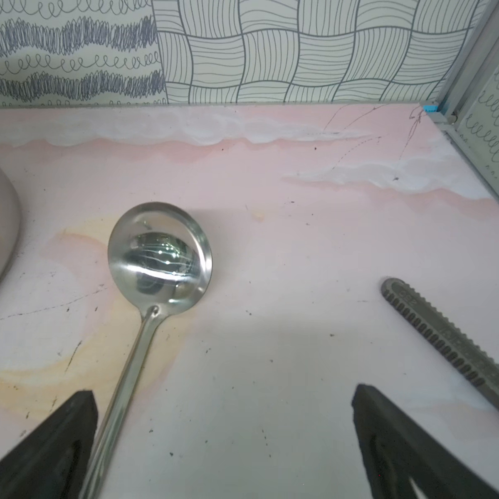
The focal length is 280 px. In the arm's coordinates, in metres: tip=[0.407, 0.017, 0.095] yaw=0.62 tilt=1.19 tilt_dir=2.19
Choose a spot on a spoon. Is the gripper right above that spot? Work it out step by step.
Spoon: at (159, 250)
Going straight down, the gripper lands at: (223, 442)
Offset right in the picture: about -0.041 m
Offset up in the picture: about 0.089 m
Picture right, in the arm's axes = (cos(yaw), sin(yaw)) = (cos(0.62), sin(0.62)) = (0.814, 0.581)
Picture up, in the arm's axes = (-sin(yaw), cos(yaw)) = (-0.581, 0.814)
Move = offset right * picture right + offset up * picture up = -0.041 * (0.814, 0.581) + 0.089 * (-0.581, 0.814) = (-0.085, 0.049) m
Target = tip + move = (0.407, 0.017) + (-0.085, 0.049) = (0.322, 0.066) m
Distance to move = sqrt((-0.085)^2 + 0.049^2) = 0.098 m
Lined up (within 0.02 m)? 0.098 >= 0.02, so no
